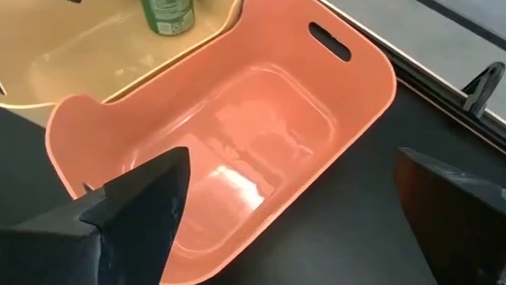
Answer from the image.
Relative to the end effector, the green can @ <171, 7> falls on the left.
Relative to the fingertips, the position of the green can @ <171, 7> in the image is higher.
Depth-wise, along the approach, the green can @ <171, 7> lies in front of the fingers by 0.31 m.
